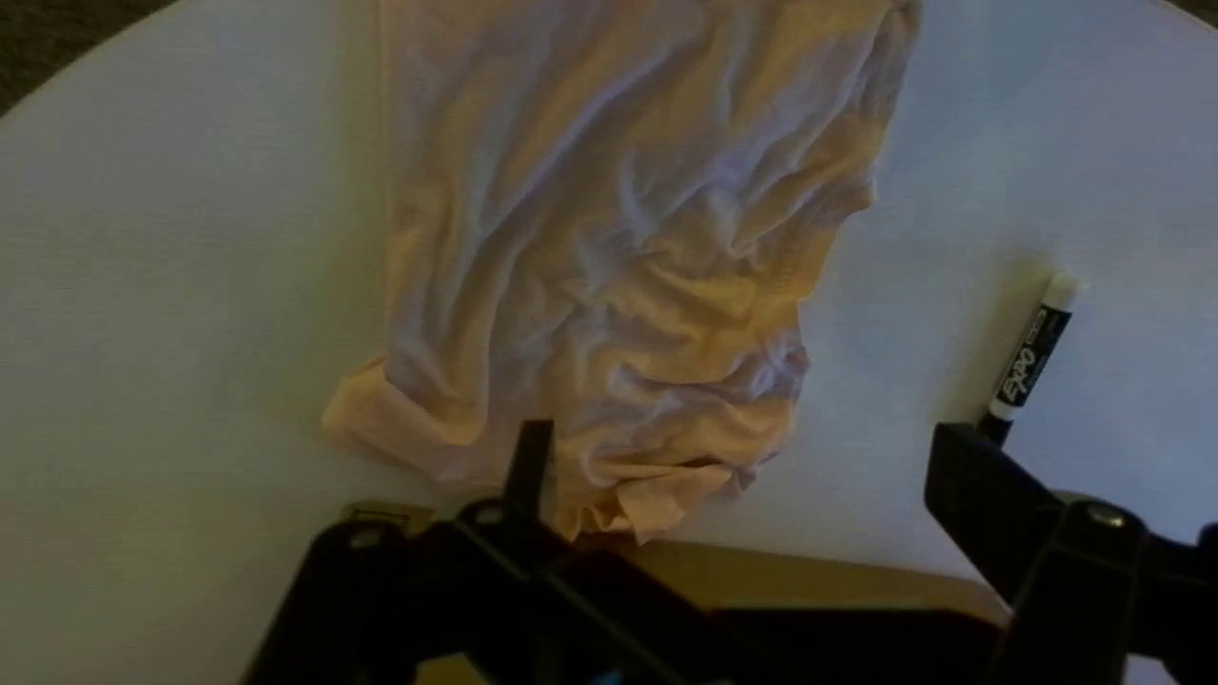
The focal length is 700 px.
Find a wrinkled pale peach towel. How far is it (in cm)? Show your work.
Position in the image: (636, 139)
Edge pixels: (391, 219), (816, 279)
Span in the image = √((816 - 391)² + (279 - 219)²) = 429 px
Actual span ≈ 25.7 cm
Depth = focal length × actual span / span in the image = 700 × 25.7 / 429 = 41.9 cm
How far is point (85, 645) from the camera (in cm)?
58.3
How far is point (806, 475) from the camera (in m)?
0.487
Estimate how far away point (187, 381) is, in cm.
47.6
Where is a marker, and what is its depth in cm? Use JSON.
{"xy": [1042, 334], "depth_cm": 43.2}
